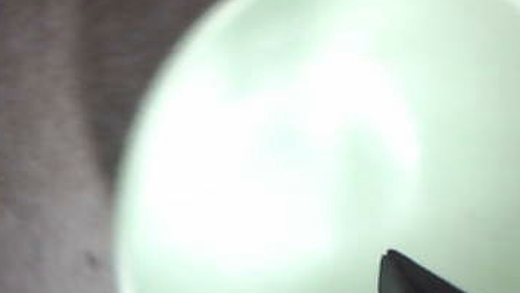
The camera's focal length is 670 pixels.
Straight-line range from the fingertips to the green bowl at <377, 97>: 4.0 inches.
